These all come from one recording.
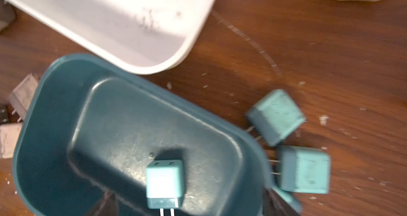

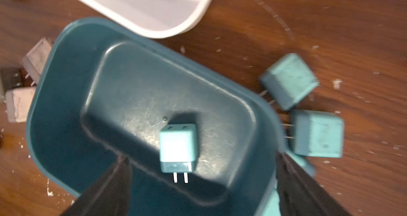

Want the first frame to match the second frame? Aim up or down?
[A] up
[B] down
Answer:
B
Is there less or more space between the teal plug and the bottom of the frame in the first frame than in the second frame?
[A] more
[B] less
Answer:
B
